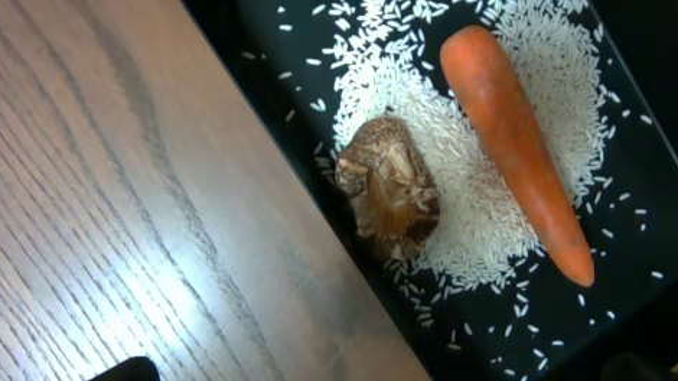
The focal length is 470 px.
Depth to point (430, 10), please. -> 23.2 centimeters.
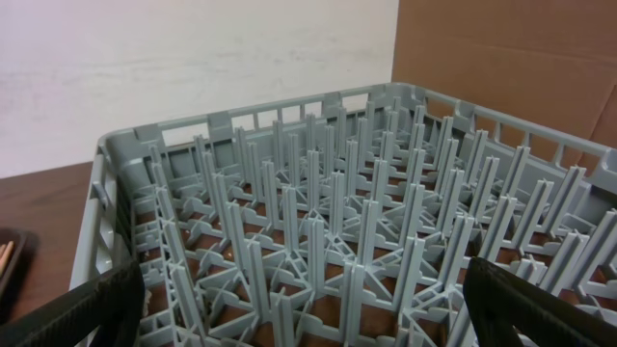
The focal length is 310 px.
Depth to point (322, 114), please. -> 50.8 centimeters.
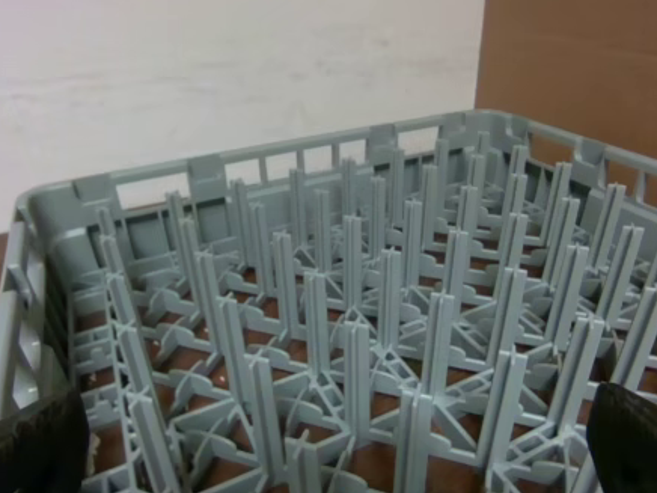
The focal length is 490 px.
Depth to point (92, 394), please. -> 31.2 centimeters.
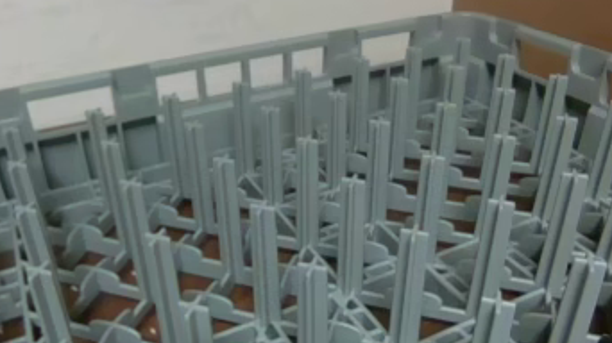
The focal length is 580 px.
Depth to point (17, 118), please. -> 41.2 centimeters.
